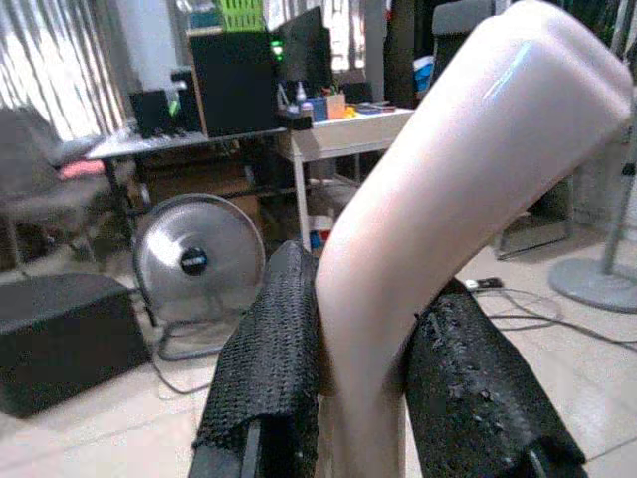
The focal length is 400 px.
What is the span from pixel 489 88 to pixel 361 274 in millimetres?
35

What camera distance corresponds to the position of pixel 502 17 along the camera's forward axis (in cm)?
6.5

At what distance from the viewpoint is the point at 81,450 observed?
3.171 ft

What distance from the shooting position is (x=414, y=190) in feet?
0.210

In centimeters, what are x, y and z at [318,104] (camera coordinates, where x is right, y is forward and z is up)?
(-0.5, 134.9, 44.4)

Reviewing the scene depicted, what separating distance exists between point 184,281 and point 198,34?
710 mm

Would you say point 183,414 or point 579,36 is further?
point 183,414

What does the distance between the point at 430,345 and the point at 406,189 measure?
1.00 inches

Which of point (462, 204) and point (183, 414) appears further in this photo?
point (183, 414)

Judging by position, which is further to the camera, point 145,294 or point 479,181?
point 145,294

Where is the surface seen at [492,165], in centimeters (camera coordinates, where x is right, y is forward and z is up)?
(2.6, 6.1, 1.1)

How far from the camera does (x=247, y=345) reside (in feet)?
0.200

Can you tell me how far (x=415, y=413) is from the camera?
6.9 cm

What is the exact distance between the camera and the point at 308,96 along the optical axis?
4.508ft

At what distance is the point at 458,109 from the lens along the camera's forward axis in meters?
0.062

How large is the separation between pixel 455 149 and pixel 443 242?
0.015 metres

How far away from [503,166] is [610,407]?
1211 mm

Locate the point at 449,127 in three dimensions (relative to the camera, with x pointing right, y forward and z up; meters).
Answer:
(0.020, 0.062, 0.017)

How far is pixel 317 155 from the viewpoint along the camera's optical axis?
1.395 metres

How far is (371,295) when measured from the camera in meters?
0.068
